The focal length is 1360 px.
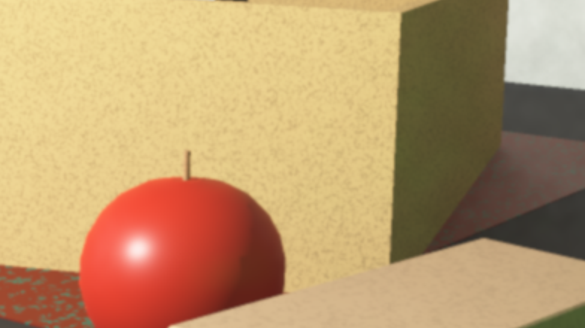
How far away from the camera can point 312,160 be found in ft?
1.846

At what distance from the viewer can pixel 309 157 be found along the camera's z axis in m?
0.563

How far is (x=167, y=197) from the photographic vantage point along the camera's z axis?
0.462 metres

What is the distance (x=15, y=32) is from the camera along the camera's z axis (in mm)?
588

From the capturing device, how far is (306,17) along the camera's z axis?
0.553 meters

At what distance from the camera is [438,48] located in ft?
2.102

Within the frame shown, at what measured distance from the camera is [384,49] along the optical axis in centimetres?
54.7

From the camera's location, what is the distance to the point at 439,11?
63.6cm
